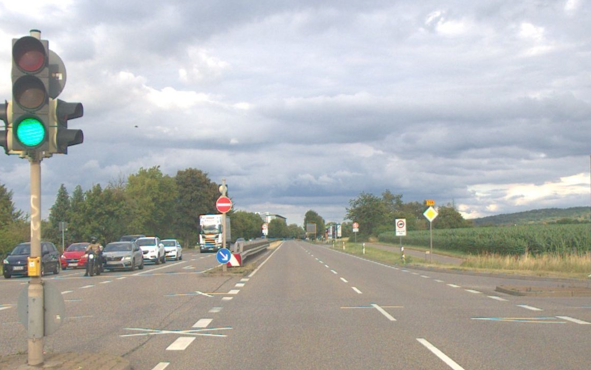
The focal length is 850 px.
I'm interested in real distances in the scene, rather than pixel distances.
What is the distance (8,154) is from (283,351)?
177 inches

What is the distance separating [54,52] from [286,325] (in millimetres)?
7173

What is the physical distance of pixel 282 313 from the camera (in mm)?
17119

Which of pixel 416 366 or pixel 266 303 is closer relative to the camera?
pixel 416 366

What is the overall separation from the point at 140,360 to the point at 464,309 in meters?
9.82

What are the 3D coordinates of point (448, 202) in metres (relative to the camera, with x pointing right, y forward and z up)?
(8.01, 44.35, -0.90)

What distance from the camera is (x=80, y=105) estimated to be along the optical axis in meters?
9.30

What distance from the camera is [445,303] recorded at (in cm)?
1995

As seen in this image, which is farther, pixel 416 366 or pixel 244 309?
pixel 244 309

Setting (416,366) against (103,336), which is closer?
(416,366)

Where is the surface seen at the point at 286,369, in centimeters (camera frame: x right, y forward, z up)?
(-11, 998, -208)

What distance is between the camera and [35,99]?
8948 mm

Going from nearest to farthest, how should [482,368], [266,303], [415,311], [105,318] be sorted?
[482,368]
[105,318]
[415,311]
[266,303]

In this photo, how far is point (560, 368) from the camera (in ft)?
32.9

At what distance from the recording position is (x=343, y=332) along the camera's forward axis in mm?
13836

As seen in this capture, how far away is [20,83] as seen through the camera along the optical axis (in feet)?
29.3

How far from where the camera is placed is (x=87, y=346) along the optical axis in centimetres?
1197

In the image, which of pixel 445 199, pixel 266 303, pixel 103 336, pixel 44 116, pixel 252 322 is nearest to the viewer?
pixel 44 116

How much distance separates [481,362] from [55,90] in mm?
5950

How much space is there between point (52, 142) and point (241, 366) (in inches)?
132

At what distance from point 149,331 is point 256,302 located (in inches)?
246

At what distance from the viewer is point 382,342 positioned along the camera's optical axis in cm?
1270

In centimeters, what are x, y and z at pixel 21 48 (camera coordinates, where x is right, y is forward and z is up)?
(-286, 898, 135)
